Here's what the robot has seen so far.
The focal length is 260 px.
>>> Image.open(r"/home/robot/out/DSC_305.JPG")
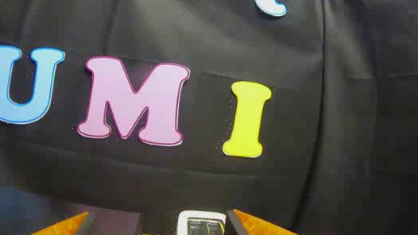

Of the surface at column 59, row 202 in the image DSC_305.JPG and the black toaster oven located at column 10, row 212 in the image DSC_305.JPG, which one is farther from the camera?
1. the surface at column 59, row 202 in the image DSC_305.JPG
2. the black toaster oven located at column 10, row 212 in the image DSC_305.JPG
1
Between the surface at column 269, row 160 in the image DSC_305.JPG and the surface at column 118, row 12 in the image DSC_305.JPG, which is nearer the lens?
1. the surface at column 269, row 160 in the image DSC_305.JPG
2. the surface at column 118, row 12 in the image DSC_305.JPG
2
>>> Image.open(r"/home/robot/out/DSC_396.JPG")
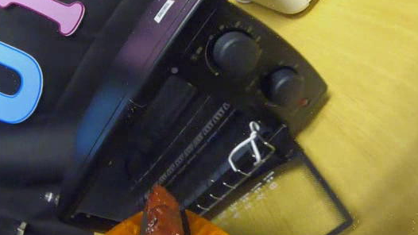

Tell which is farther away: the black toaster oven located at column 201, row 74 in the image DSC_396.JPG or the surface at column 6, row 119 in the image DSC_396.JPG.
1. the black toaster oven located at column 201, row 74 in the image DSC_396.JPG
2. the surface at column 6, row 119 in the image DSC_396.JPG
2
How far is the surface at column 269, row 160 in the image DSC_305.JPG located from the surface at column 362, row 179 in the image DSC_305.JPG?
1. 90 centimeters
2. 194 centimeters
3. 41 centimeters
3
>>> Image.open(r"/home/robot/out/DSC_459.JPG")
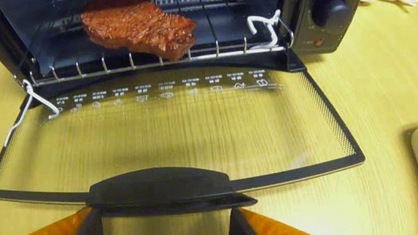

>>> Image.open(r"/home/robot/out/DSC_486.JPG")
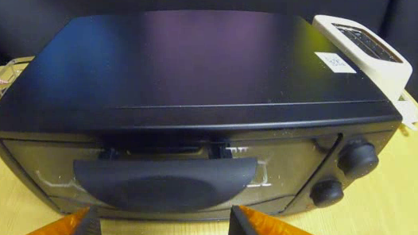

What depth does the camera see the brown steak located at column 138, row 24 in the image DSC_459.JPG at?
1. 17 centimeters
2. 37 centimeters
1
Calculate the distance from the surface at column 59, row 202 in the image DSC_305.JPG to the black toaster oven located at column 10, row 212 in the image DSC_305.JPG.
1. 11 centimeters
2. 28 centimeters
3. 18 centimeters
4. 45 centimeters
1
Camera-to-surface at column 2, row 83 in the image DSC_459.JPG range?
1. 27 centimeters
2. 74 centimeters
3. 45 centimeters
1
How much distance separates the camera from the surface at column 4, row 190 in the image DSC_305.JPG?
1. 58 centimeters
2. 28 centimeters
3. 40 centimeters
3
